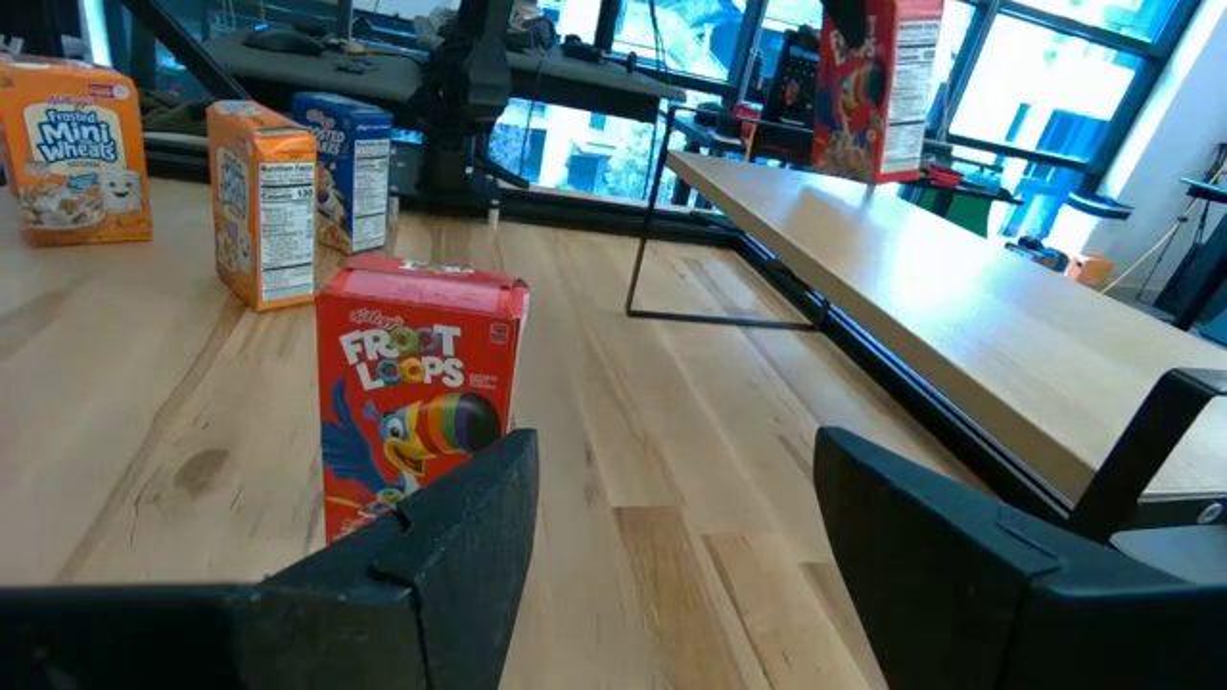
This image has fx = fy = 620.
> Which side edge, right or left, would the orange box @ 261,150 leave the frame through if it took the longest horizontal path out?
right
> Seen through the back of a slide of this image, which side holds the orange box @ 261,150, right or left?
right
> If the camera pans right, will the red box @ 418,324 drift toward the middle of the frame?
no
